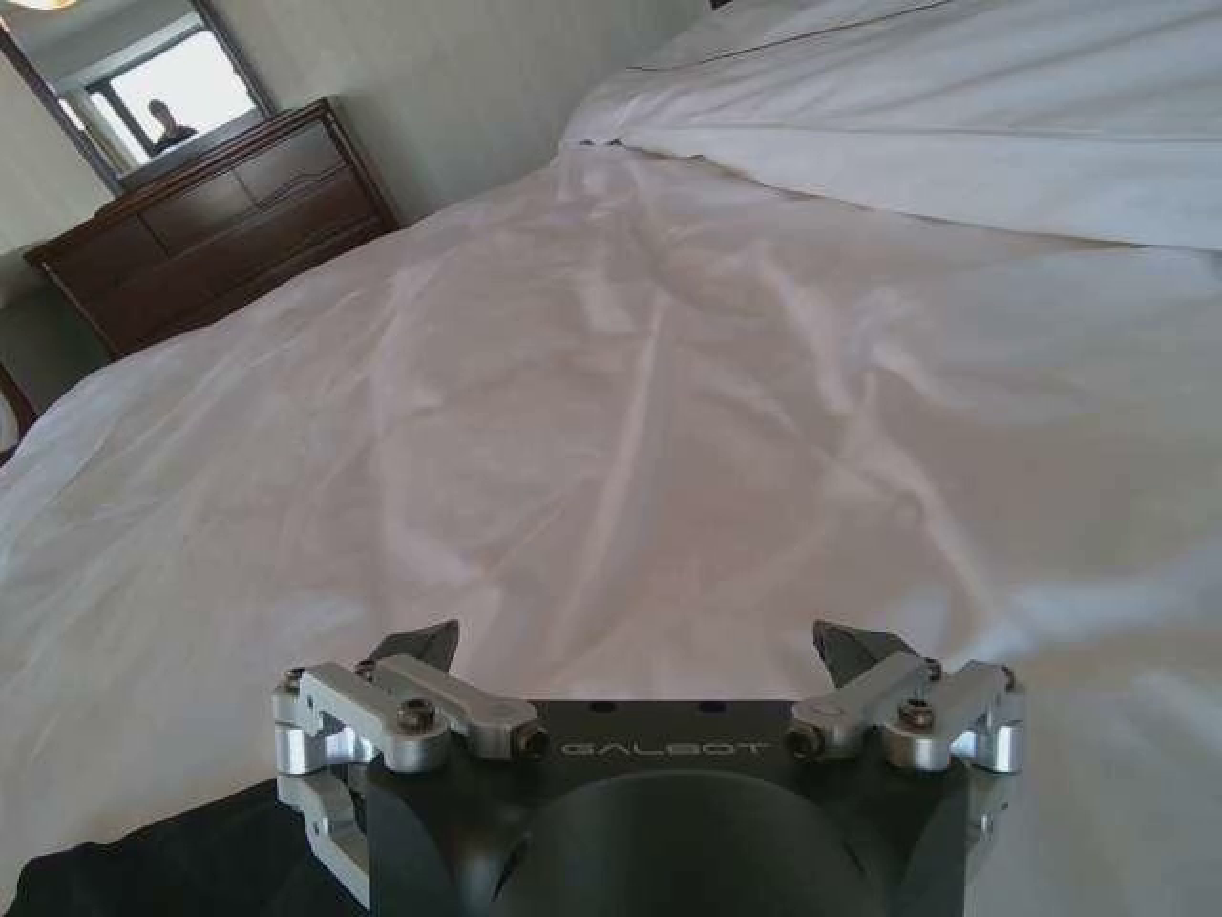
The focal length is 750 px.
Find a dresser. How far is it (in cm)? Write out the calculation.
Pixel: (281, 199)
Edges: (75, 305), (360, 159)
Span in the image = sqrt((360 - 75)^2 + (305 - 159)^2) = 320 px
Actual span: about 110.9 cm
Distance from the camera = focal length * actual span / span in the image = 750 * 110.9 / 320 = 259.9 cm
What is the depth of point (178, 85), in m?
2.729
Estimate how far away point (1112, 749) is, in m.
0.195
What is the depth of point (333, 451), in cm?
58.7
